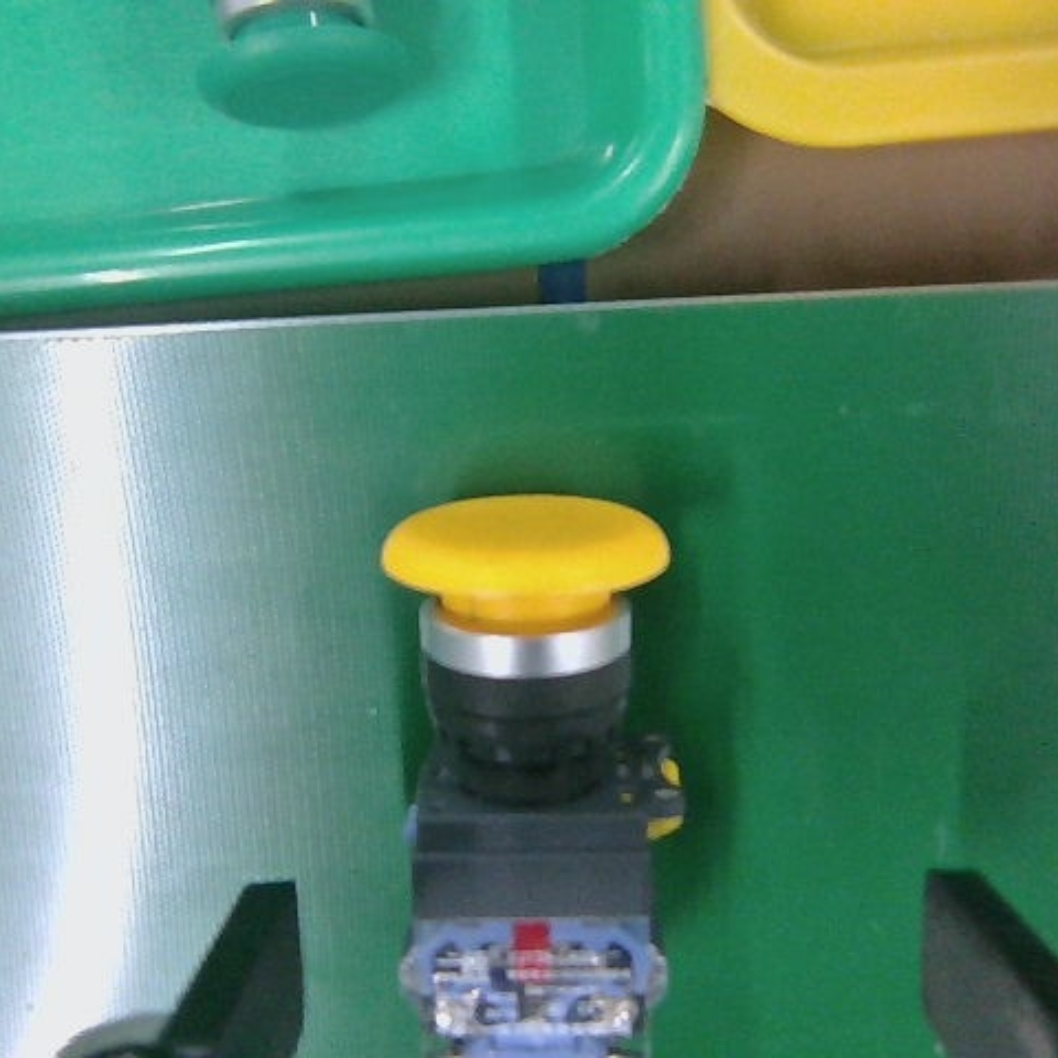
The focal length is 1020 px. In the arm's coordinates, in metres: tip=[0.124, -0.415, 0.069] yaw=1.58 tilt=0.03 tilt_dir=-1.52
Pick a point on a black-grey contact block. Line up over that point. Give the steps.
Black-grey contact block: at (530, 862)
Spot straight below the gripper: (606, 905)
Gap right in the image ≈ -0.011 m
Gap up in the image ≈ 0.014 m
Image right, in the arm's axes = (cos(yaw), sin(yaw)) = (cos(1.58), sin(1.58)) = (-0.009, 1.000)
Image up, in the arm's axes = (-sin(yaw), cos(yaw)) = (-1.000, -0.009)
Move = gap right · image right + gap up · image up = -0.011 · (-0.009, 1.000) + 0.014 · (-1.000, -0.009) = (-0.014, -0.011) m
New position = tip + move = (0.124, -0.415) + (-0.014, -0.011) = (0.110, -0.426) m
Length of the move = √((-0.014)² + (-0.011)²) = 0.018 m
Lined up to begin with (within 0.02 m)? 0.018 < 0.02, so yes
